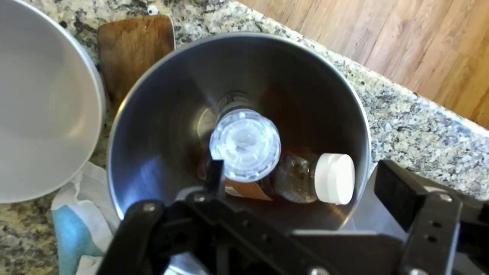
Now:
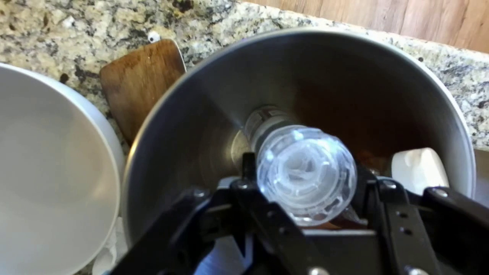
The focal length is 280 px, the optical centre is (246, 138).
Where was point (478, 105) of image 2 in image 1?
[397, 129]
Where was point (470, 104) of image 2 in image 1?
[392, 126]
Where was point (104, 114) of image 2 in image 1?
[95, 66]
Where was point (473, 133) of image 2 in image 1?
[390, 149]
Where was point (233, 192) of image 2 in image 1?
on the gripper
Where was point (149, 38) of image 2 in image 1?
[149, 10]
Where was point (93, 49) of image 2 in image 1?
[96, 7]
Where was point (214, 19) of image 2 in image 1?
[207, 8]
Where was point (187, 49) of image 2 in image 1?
[179, 27]
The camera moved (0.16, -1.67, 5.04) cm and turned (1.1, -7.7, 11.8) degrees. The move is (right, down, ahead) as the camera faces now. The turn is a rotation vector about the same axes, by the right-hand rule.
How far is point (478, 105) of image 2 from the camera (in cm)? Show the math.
In image 1: (397, 129)
Lens distortion: small
Corrected for the turn = (397, 129) rotated by (-1.1, 7.7, -11.8) degrees = (444, 96)
Parallax in x = 444 - 478 = -34 px
Pixels from centre = 444 - 246 = 198 px
Depth = (focal length · move right - pixels from centre · move ahead) / parallax = (280 · 0.16 - 198 · 5.04) / (-34) = (44.8 - 997.92) / (-34) = -953.12 / (-34) = 28.0 cm
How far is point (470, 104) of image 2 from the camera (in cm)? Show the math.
In image 1: (392, 126)
Lens distortion: small
Corrected for the turn = (392, 126) rotated by (-1.1, 7.7, -11.8) degrees = (438, 94)
Parallax in x = 438 - 470 = -32 px
Pixels from centre = 438 - 246 = 192 px
Depth = (focal length · move right - pixels from centre · move ahead) / parallax = (280 · 0.16 - 192 · 5.04) / (-32) = (44.8 - 967.68) / (-32) = -922.88 / (-32) = 28.8 cm
